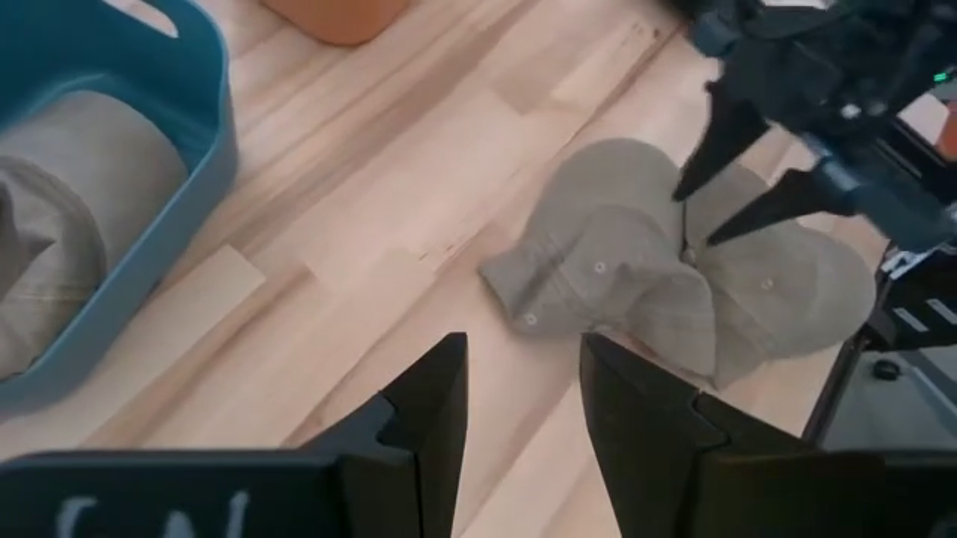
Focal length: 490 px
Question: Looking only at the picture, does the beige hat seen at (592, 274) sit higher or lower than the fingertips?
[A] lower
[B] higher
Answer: B

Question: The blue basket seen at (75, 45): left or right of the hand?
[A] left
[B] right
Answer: A

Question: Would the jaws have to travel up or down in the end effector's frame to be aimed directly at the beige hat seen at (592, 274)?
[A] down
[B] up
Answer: A

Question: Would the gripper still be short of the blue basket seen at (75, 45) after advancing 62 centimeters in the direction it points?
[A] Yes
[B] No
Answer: B

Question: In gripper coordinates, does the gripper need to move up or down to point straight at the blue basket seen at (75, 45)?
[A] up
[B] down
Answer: A

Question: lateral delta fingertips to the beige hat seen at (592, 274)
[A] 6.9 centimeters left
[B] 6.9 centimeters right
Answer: B

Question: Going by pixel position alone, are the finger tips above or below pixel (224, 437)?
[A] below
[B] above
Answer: B

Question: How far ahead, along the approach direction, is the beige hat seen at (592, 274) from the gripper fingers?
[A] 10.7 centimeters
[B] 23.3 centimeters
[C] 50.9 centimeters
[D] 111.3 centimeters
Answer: B

